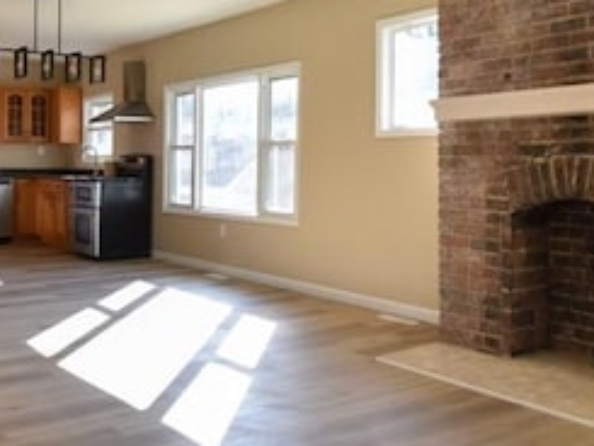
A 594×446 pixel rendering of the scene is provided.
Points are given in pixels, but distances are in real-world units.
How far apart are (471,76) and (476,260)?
3.56 feet

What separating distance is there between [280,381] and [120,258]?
4825 mm

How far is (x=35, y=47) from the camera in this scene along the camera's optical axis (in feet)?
28.5

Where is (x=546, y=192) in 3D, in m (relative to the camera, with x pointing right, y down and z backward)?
(1.32, -0.16, -4.05)

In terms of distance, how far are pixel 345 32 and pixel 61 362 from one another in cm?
326

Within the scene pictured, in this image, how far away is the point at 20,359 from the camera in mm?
4075

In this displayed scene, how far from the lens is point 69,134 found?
10370 mm

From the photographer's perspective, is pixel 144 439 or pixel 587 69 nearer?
pixel 144 439

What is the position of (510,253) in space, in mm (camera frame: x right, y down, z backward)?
(1196, 168, -4301)

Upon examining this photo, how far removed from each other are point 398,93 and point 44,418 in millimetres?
3384

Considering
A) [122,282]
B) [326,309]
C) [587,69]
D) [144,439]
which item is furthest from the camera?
[122,282]

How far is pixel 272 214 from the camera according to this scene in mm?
6727

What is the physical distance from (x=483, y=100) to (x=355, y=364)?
5.28 ft

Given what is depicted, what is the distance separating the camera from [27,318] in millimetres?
5127

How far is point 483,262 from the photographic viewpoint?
4.38 metres

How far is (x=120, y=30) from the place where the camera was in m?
7.83

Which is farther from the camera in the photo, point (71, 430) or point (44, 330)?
point (44, 330)

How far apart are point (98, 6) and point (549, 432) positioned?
5.31 m

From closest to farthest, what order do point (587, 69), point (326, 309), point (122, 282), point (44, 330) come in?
point (587, 69), point (44, 330), point (326, 309), point (122, 282)

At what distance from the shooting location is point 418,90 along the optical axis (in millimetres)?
5320

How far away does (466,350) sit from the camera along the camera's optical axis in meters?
4.40

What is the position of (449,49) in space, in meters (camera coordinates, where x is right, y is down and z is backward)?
(0.92, -1.05, -4.60)
